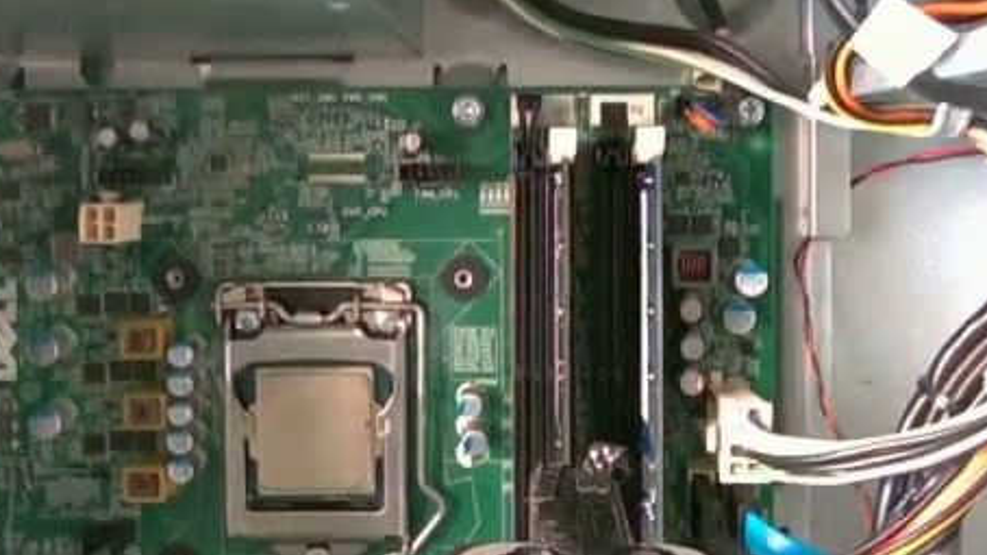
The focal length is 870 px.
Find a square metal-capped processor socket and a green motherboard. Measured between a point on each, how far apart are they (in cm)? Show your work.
Square metal-capped processor socket: at (322, 410), depth: about 21.8 cm
Green motherboard: at (211, 349), depth: about 22.2 cm
Difference across the image: about 3.3 cm
Depth difference = 22.2 - 21.8 = 0.4 cm
Straight-line distance = sqrt(difference across the image^2 + depth difference^2) = sqrt(3.3^2 + 0.4^2) = 3.3 cm
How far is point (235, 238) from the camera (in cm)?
22.4
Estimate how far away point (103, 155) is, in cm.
22.4
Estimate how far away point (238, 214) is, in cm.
22.4
